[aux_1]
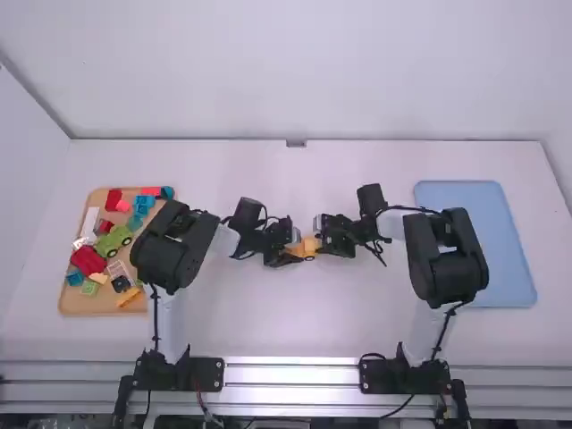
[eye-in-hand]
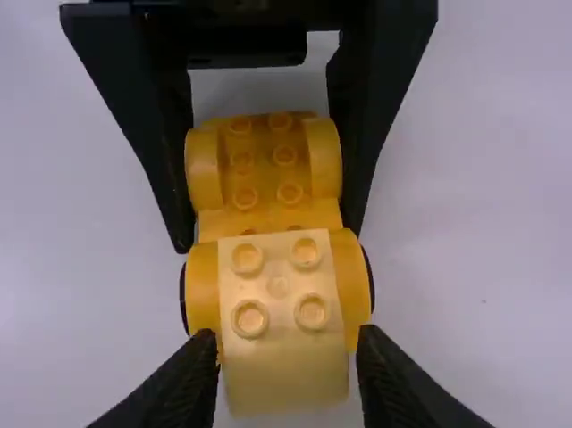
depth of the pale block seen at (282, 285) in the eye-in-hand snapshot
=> ~0.099 m
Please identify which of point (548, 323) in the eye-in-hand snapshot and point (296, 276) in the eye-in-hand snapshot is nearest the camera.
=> Point (296, 276) in the eye-in-hand snapshot
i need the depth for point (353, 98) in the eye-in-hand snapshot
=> ~0.113 m
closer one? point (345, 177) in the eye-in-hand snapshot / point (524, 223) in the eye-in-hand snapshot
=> Point (345, 177) in the eye-in-hand snapshot
